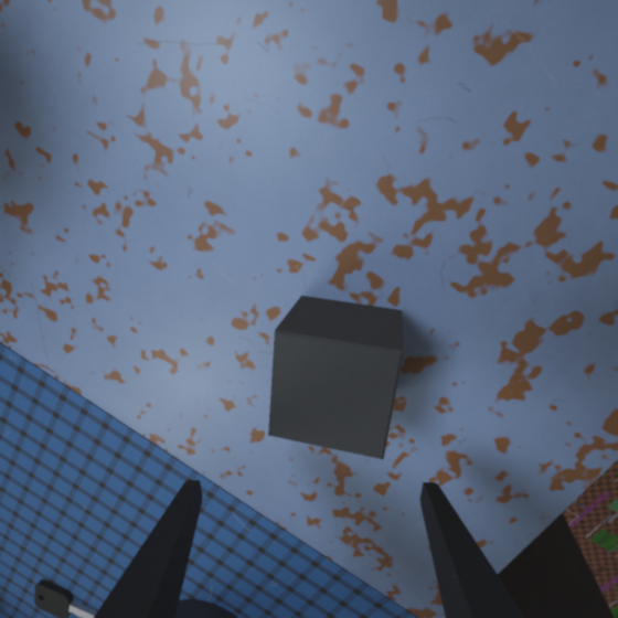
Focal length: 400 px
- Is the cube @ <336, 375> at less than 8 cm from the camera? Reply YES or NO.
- NO.
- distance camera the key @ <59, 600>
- 22.3 cm.
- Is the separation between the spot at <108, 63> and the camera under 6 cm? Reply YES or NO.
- NO.
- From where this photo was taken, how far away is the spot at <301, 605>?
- 18.9 cm.
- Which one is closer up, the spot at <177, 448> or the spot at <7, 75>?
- The spot at <7, 75>.
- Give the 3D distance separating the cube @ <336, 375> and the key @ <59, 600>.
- 23.9 cm.
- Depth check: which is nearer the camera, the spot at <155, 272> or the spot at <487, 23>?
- The spot at <487, 23>.
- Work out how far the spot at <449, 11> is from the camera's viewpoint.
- 10.5 cm.
